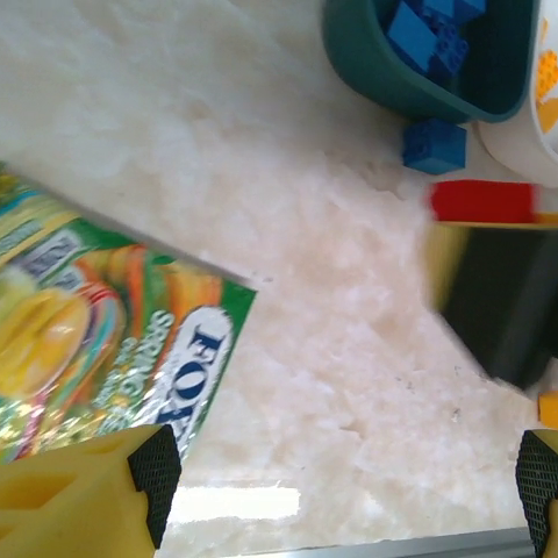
Operator: Hey, if I nudge the gripper 10 centimeters forward, are the fingertips going to end up past the blue brick at (434,142)?
Options: Yes | No
Robot: No
Operator: Does steering the gripper right carry it toward the dark teal container at (487,92)?
Options: No | Yes
Robot: Yes
Operator: In the frame, are the jaws right or left of the blue brick at (434,142)?
Options: right | left
Robot: left
Operator: Looking at the photo, should the gripper move up or down to decrease its distance from the blue brick at (434,142)?
Options: down | up
Robot: up
